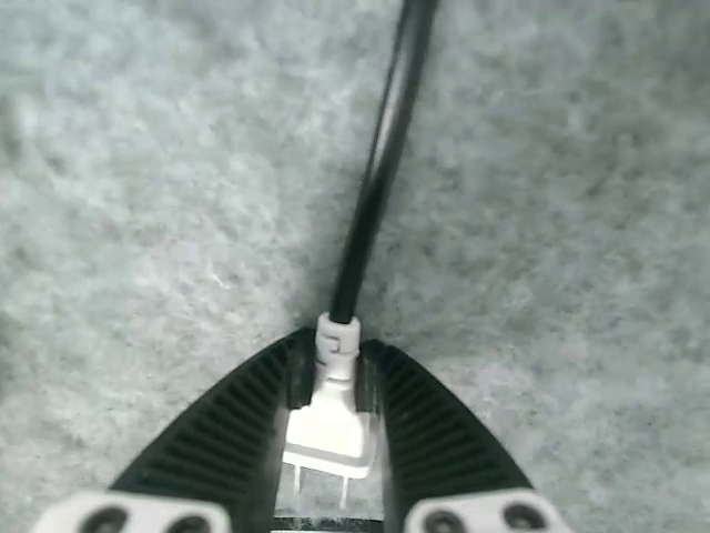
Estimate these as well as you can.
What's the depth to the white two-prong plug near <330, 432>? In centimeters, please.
12.1 cm, roughly.
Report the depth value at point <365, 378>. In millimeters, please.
It's 111 mm away.
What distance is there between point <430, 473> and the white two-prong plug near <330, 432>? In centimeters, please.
I get 4.3 cm.
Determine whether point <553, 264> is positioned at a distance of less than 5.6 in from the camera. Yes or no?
yes
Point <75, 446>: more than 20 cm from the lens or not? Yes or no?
no
